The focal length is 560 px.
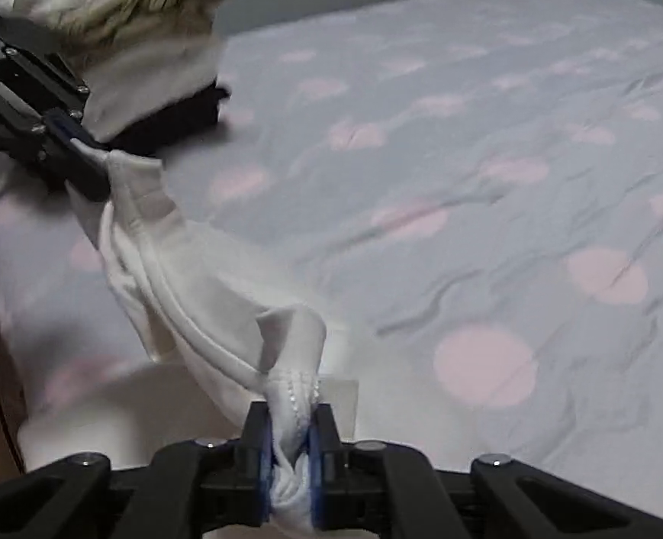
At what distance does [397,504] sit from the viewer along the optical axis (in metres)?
0.08

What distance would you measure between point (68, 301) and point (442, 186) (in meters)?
0.37

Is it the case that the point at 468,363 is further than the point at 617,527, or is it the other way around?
the point at 468,363

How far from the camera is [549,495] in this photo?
8.0cm

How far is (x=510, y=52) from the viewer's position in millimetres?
912

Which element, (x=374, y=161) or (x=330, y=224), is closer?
(x=330, y=224)

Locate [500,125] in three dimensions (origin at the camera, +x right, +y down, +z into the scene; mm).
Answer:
(211, -177, 670)

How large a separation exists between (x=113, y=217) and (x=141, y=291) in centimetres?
5.6

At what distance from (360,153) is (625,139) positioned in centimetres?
34.1

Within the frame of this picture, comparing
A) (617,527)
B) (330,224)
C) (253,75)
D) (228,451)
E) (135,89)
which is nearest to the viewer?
(617,527)

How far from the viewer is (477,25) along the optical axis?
42.08 inches

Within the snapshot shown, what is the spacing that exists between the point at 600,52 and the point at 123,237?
986 millimetres

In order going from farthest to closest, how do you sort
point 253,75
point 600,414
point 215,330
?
point 253,75, point 600,414, point 215,330

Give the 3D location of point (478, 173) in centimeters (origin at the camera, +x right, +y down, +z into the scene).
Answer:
(15.3, -9.9, 57.5)

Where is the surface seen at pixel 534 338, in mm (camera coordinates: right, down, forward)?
(147, 49, 392)

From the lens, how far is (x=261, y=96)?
78.1 centimetres

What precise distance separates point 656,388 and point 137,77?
1.881 feet

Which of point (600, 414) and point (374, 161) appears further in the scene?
point (374, 161)

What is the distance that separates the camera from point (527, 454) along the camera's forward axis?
1.048 ft

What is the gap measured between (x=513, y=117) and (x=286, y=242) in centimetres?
37.2

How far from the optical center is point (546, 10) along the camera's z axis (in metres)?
1.19

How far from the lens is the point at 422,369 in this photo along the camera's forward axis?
0.38 metres

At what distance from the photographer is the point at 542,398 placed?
1.152ft
